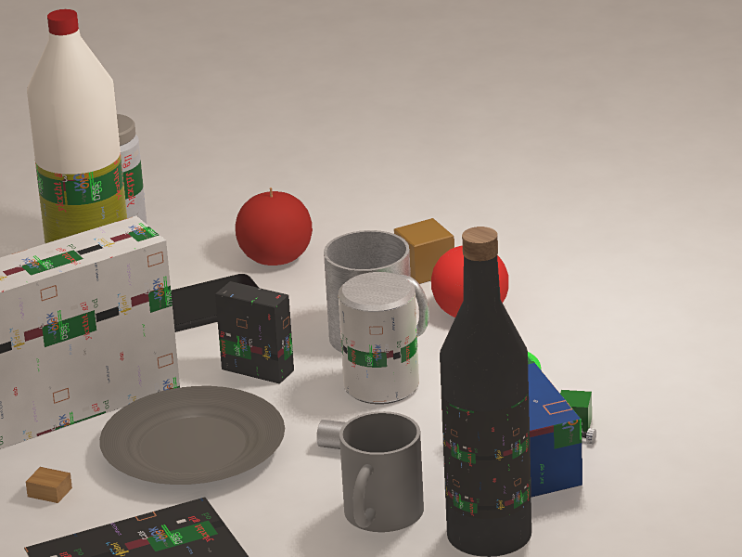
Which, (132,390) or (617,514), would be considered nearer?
(617,514)

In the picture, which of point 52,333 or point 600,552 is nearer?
point 600,552

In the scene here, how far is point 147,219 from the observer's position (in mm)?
2994

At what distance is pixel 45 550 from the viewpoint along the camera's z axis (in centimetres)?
240.6

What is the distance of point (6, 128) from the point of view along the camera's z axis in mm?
3219

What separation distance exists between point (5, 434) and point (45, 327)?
114 mm

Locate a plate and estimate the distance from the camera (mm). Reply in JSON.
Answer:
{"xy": [192, 434], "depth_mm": 2587}

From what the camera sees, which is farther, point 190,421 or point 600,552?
point 190,421

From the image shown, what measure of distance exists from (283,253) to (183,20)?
712 mm

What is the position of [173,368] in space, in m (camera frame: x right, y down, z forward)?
(-0.193, 0.088, 2.658)

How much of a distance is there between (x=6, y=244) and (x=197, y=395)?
1.394 feet

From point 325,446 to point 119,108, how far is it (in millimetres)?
828

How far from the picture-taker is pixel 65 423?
261.6 centimetres

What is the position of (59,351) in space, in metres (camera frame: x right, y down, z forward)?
(-0.296, 0.069, 2.579)

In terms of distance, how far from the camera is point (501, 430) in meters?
2.332

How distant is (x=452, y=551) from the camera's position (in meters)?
2.402

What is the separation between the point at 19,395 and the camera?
2575mm

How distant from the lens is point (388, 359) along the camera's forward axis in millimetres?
2600

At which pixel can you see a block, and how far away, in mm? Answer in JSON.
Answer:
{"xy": [425, 246], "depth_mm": 2817}
